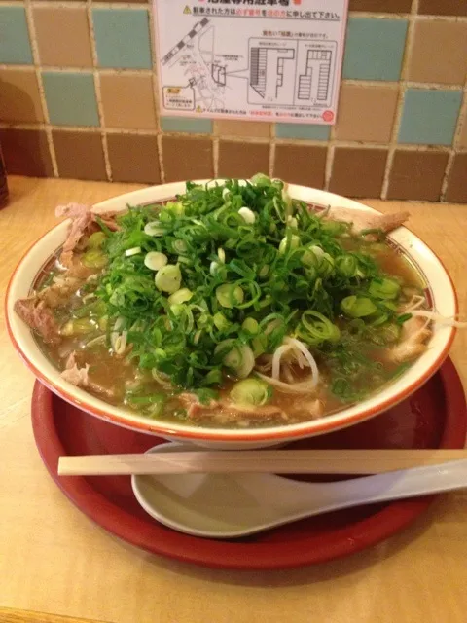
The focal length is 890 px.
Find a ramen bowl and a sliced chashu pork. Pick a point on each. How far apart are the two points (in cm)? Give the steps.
Ramen bowl: pixel (212, 432), depth: about 40.0 cm
Sliced chashu pork: pixel (248, 411), depth: about 42.1 cm
Gap in the image plane: about 1.8 cm
Depth gap = 42.1 - 40.0 = 2.1 cm
Distance = sqrt(gap in the image plane^2 + depth gap^2) = sqrt(1.8^2 + 2.1^2) = 2.8 cm
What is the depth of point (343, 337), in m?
0.468
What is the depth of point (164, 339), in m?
0.439
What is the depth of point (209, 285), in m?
0.453
